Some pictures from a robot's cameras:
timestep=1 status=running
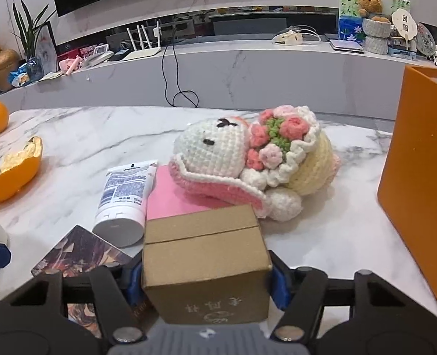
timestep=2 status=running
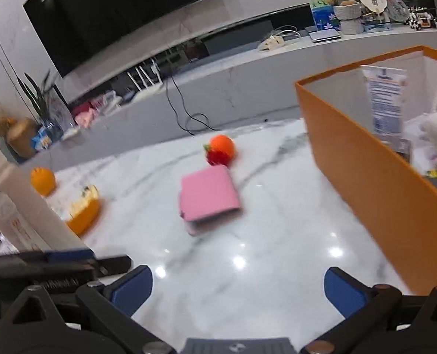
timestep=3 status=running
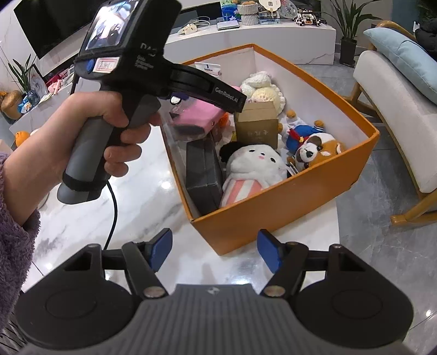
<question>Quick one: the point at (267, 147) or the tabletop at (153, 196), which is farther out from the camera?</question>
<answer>tabletop at (153, 196)</answer>
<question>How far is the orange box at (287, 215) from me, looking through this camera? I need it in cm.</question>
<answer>22.6</answer>
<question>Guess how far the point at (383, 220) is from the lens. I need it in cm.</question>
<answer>57.1</answer>
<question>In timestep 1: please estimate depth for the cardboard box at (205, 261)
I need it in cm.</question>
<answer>10.7</answer>
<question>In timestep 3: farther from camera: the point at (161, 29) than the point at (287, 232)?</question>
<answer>Nope.</answer>
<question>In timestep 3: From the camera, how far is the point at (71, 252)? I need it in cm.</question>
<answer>28.5</answer>
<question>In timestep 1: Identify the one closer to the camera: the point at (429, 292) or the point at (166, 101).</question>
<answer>point at (429, 292)</answer>
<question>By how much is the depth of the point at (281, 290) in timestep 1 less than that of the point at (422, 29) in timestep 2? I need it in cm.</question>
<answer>84.8</answer>
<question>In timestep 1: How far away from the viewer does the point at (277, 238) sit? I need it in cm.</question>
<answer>19.9</answer>
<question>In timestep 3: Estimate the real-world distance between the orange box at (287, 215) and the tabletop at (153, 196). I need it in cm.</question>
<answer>20.6</answer>
